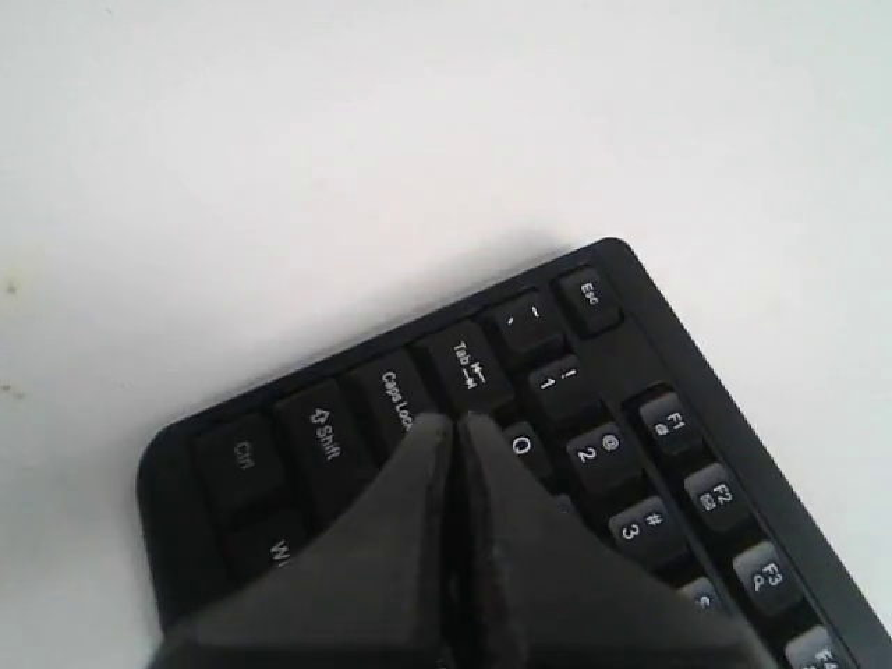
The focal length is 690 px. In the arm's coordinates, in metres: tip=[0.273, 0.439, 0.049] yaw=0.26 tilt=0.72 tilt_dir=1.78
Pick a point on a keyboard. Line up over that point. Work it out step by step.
Keyboard: pixel (572, 351)
Where the gripper would land: (435, 523)
Offset right in the picture ≈ 0.033 m
Offset up in the picture ≈ 0.042 m
Picture right, in the arm's axes = (cos(yaw), sin(yaw)) = (cos(0.26), sin(0.26)) = (0.966, 0.257)
Picture up, in the arm's axes = (-sin(yaw), cos(yaw)) = (-0.257, 0.966)
Move = offset right × picture right + offset up × picture up = 0.033 × (0.966, 0.257) + 0.042 × (-0.257, 0.966) = (0.021, 0.049) m
New position = tip + move = (0.273, 0.439) + (0.021, 0.049) = (0.294, 0.488) m
Distance to move = √(0.021² + 0.049²) = 0.053 m
Already lined up (within 0.02 m)? 0.053 ≥ 0.02, so no
